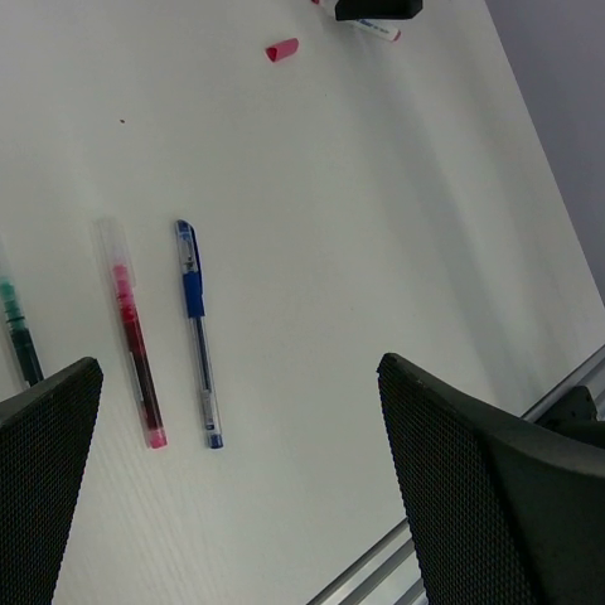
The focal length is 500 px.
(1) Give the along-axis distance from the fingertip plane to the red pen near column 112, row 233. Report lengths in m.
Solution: 0.151 m more.
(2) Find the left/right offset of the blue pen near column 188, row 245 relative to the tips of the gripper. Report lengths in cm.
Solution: That's 3.3 cm to the left.
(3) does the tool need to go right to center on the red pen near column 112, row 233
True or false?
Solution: false
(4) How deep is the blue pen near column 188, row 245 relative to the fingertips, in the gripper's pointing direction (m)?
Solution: That'd be 0.159 m.
